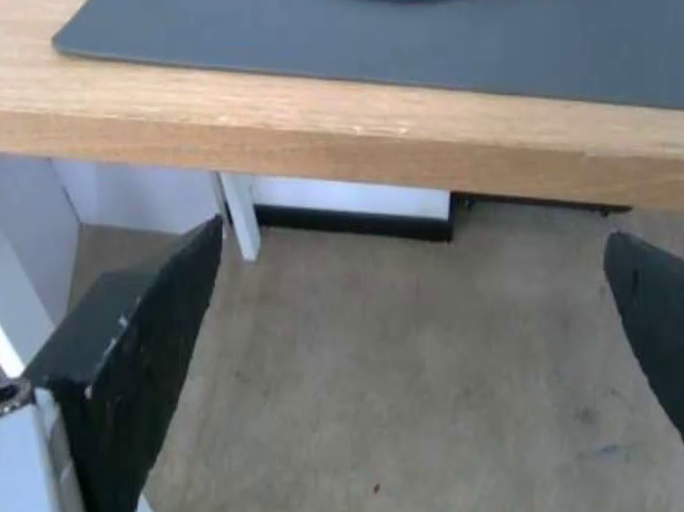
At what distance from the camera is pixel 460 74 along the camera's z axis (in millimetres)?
242

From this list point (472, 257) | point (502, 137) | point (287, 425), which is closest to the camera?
point (502, 137)

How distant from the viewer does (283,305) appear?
114.1cm

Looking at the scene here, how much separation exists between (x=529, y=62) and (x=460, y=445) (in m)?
0.781

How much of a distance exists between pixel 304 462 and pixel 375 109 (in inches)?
30.93

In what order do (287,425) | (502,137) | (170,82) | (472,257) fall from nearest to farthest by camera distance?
(502,137) < (170,82) < (287,425) < (472,257)

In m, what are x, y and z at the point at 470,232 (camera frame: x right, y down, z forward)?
(0.315, -0.043, 1.214)

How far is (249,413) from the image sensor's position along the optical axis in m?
1.000

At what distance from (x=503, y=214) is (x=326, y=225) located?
443 mm

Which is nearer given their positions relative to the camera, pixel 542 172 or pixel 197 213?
pixel 542 172

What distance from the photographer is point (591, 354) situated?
1.012 meters

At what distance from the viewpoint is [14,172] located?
1.114m

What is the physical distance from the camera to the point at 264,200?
49.23 inches

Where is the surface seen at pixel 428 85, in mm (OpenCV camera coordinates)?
(42, -62, 240)

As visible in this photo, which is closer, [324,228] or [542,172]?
[542,172]

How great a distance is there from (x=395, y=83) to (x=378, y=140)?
0.089 ft

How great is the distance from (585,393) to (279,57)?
0.922 metres

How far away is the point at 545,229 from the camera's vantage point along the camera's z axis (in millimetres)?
1200

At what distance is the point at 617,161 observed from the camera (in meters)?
0.216

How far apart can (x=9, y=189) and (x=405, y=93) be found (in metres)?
1.122

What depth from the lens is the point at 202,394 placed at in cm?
102.6

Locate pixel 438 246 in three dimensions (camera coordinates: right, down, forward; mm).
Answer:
(231, -16, 1200)

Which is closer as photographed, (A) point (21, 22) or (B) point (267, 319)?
(A) point (21, 22)
